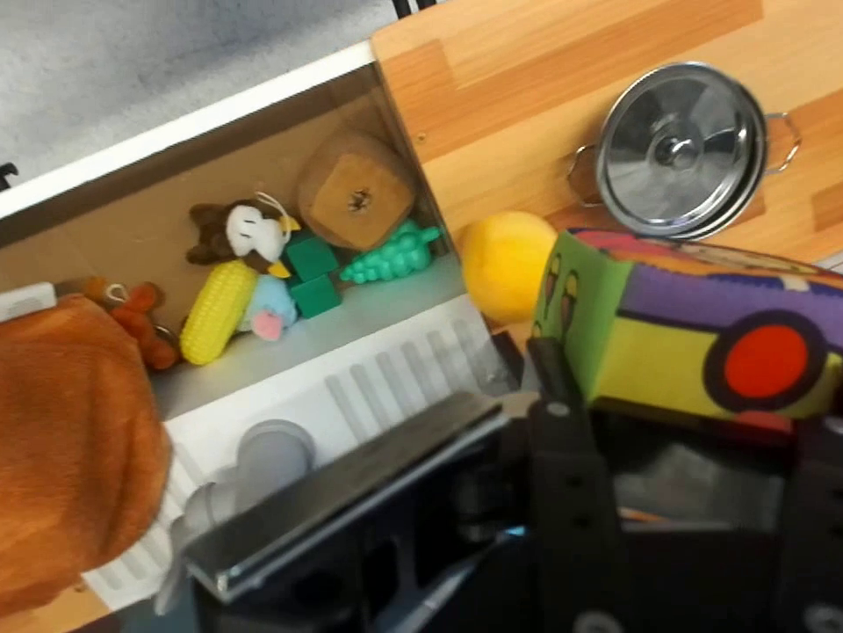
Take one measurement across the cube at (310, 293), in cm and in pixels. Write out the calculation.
Physical size ≈ 3.1 cm
Edge pixels: (294, 301), (333, 283)
Size in the image = √((333 − 294)² + (301 − 283)²) = 43 px
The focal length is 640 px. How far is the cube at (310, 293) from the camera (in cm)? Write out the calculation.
Distance from the camera = focal length × physical size ÷ size in the image = 640 × 3.1 ÷ 43 = 46.1 cm
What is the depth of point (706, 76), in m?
0.354
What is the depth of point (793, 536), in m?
0.082
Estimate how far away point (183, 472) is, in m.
0.449
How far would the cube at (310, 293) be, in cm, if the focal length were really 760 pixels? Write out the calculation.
Distance from the camera = focal length × physical size ÷ size in the image = 760 × 3.1 ÷ 43 = 54.8 cm
